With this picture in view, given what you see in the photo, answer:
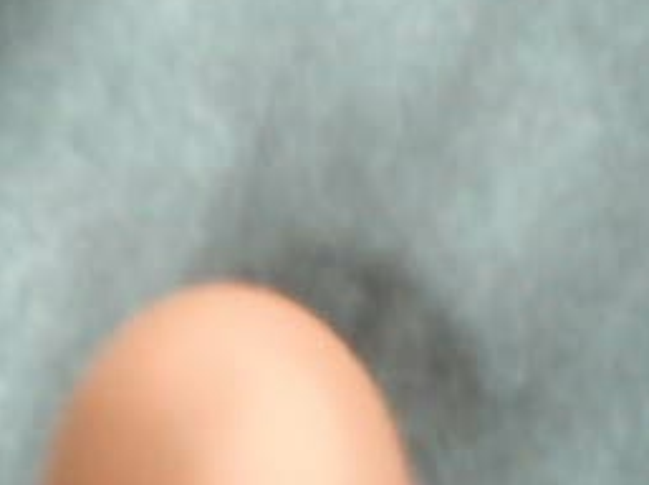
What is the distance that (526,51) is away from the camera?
155 mm

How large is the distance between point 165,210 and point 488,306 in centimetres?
4.5

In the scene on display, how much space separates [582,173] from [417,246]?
2.3 centimetres

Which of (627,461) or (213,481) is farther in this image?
(627,461)

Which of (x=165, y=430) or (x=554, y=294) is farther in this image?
(x=554, y=294)

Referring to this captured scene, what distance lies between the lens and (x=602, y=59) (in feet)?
0.509

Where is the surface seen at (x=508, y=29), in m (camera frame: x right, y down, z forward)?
(0.024, -0.028, 0.155)

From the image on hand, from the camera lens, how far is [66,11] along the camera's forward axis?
155mm

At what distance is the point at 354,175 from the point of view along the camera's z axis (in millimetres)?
153

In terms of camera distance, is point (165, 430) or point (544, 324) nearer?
point (165, 430)

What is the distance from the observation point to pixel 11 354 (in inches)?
5.89

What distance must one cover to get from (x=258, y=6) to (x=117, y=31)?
1.9 centimetres

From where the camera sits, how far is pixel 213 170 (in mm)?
153

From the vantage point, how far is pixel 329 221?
0.152 metres

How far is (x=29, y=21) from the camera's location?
155mm

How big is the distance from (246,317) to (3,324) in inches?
1.66

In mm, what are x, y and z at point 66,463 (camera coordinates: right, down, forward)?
(-28, 24, 122)

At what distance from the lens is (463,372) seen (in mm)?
150

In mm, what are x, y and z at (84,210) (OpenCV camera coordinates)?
(-32, -4, 152)

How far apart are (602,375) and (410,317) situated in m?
0.026

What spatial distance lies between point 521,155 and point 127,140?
0.052 meters
